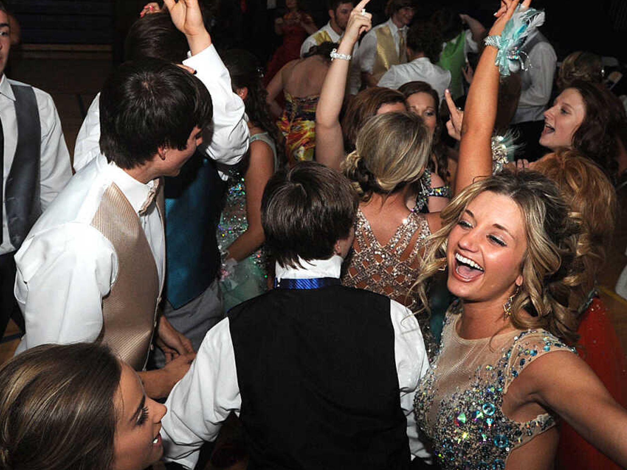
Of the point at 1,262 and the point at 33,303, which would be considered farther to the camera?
the point at 1,262

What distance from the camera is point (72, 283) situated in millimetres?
1596

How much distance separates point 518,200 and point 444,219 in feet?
0.72

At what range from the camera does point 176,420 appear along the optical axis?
5.38 feet

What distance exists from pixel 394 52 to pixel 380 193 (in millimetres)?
3696

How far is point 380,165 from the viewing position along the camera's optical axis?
2.24m

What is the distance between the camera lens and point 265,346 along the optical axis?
148cm

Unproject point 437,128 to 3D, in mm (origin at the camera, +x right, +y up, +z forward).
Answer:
(593, 510, 3295)

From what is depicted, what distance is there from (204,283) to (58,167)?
0.84 meters

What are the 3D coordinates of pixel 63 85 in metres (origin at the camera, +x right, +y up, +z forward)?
(-3.47, 2.08, 9.34)

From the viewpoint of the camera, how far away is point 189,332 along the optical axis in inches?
97.3

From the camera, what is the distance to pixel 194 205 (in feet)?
7.89

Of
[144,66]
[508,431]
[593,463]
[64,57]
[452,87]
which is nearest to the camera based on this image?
[508,431]

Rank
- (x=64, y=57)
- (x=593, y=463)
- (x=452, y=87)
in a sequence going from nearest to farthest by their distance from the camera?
(x=593, y=463)
(x=452, y=87)
(x=64, y=57)

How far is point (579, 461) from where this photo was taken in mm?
2393

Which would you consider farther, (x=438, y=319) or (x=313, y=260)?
(x=438, y=319)

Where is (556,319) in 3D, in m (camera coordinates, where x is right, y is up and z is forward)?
(0.57, -0.20, 1.62)

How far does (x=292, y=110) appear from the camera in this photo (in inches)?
167

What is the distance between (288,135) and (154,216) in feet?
7.53

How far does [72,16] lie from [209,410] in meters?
11.8

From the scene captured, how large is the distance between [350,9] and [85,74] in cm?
609

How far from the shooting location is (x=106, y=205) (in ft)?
5.61

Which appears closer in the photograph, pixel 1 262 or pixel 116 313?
pixel 116 313
